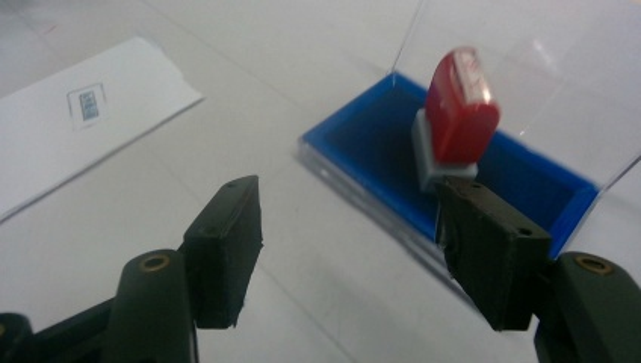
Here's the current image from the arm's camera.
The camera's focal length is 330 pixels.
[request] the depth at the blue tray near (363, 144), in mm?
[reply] 185 mm
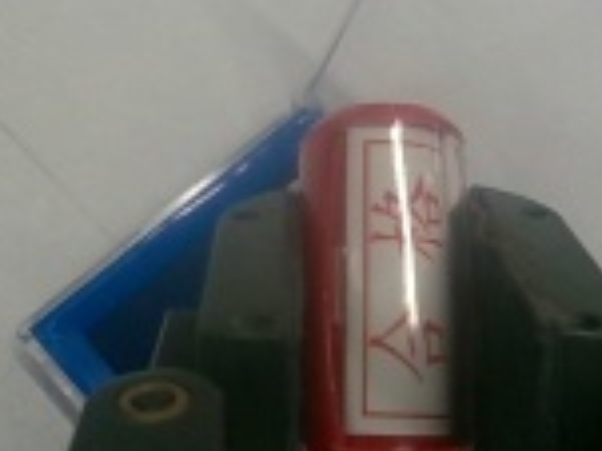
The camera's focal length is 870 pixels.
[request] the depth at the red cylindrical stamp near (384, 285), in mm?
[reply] 96 mm
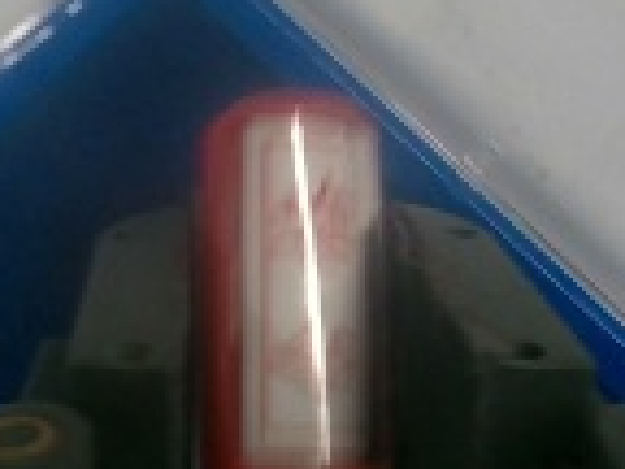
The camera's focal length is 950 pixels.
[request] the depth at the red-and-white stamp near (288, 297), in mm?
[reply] 96 mm
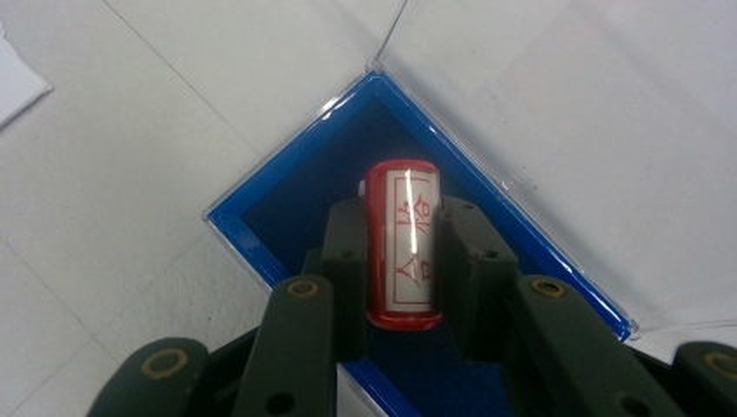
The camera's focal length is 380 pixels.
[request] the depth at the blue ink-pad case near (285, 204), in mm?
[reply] 134 mm
